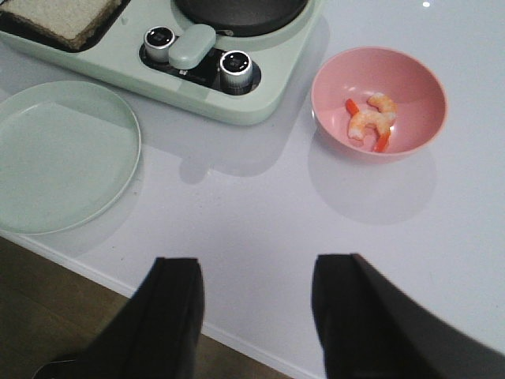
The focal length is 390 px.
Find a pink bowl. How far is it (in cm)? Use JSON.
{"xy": [358, 73], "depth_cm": 43.2}
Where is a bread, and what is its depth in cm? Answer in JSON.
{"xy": [69, 21], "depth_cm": 41.6}
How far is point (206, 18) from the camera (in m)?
0.416
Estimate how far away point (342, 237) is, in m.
0.392
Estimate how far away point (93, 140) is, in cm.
43.1
